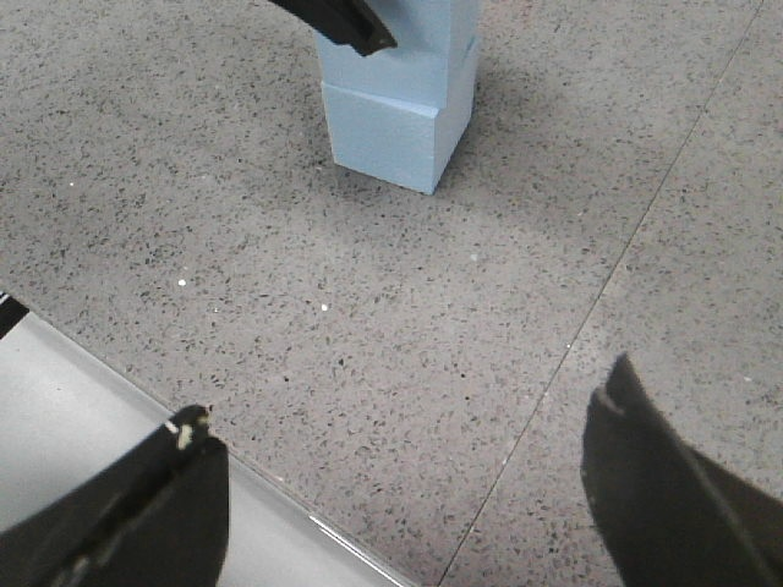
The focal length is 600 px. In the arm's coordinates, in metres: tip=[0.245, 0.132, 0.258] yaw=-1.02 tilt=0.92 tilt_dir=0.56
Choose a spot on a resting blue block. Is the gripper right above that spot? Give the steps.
Resting blue block: pixel (398, 104)
Spot straight below the gripper: (412, 557)
Offset right in the picture ≈ 0.002 m
Offset up in the picture ≈ 0.183 m
Picture right, in the arm's axes = (cos(yaw), sin(yaw)) = (cos(-1.02), sin(-1.02)) = (0.523, -0.852)
Picture up, in the arm's axes = (-sin(yaw), cos(yaw)) = (0.852, 0.523)
Move = offset right × picture right + offset up × picture up = 0.002 × (0.523, -0.852) + 0.183 × (0.852, 0.523) = (0.157, 0.094) m
Target = tip + move = (0.245, 0.132) + (0.157, 0.094) = (0.402, 0.226) m
Length of the move = √(0.157² + 0.094²) = 0.183 m
Lined up (within 0.02 m)? 0.183 ≥ 0.02, so no
